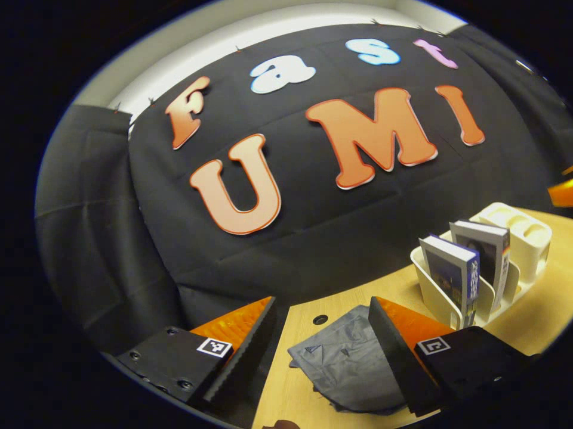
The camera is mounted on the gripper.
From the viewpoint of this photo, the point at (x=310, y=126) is 52 cm away.
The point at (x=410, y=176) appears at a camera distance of 50 cm.
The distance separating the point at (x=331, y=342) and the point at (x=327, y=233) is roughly 37 cm.
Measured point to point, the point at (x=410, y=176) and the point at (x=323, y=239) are 37 cm apart.
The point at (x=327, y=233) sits 59 cm from the camera.
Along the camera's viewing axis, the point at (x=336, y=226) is 57 cm out.
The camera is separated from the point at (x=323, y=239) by 59 cm.
